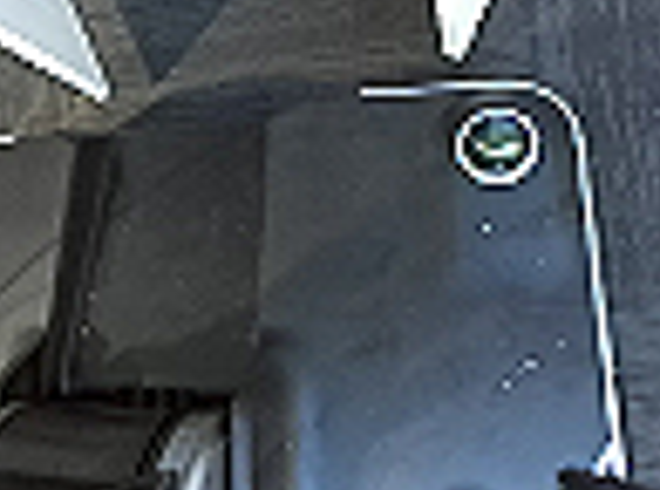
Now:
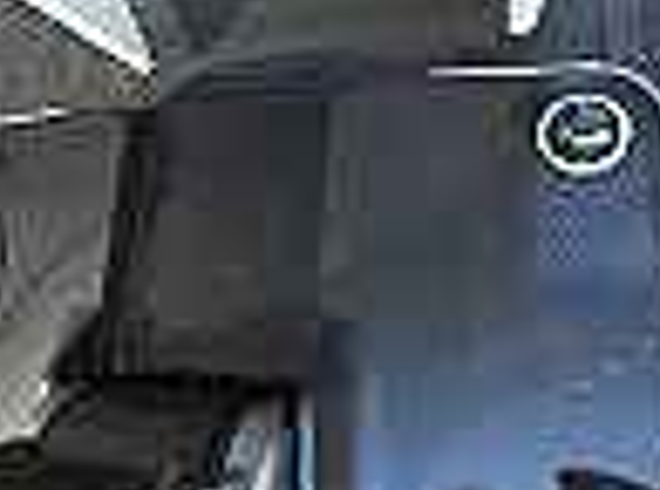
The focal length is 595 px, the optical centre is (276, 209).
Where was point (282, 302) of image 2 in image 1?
[224, 316]
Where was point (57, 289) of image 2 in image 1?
[8, 309]
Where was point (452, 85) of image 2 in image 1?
[380, 104]
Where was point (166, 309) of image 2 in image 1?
[114, 327]
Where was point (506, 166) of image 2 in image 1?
[430, 178]
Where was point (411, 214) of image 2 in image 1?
[342, 226]
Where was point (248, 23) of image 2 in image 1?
[205, 50]
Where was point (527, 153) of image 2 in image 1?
[446, 165]
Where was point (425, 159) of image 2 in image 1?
[355, 174]
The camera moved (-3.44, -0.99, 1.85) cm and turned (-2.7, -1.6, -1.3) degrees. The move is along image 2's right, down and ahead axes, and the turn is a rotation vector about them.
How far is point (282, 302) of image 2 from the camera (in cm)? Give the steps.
In image 1: (224, 316)
Lens distortion: small
Without the rotation = (224, 316) rotated by (2.7, 1.6, 1.3) degrees = (239, 286)
Disparity in x = 239 − 282 = -43 px
Pixels from centre = 239 − 276 = -37 px
Depth = (focal length × move right − pixels from centre × move ahead) ÷ disparity = (595 × (-3.44) − (-37) × 1.85) ÷ (-43) = (-2046.8 − (-68.45)) ÷ (-43) = -1978.35 ÷ (-43) = 46.0 cm
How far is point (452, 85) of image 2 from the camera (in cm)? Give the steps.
In image 1: (380, 104)
Lens distortion: small
Without the rotation = (380, 104) rotated by (2.7, 1.6, 1.3) degrees = (401, 77)
Disparity in x = 401 − 452 = -51 px
Pixels from centre = 401 − 276 = 125 px
Depth = (focal length × move right − pixels from centre × move ahead) ÷ disparity = (595 × (-3.44) − 125 × 1.85) ÷ (-51) = (-2046.8 − 231.25) ÷ (-51) = -2278.05 ÷ (-51) = 44.7 cm
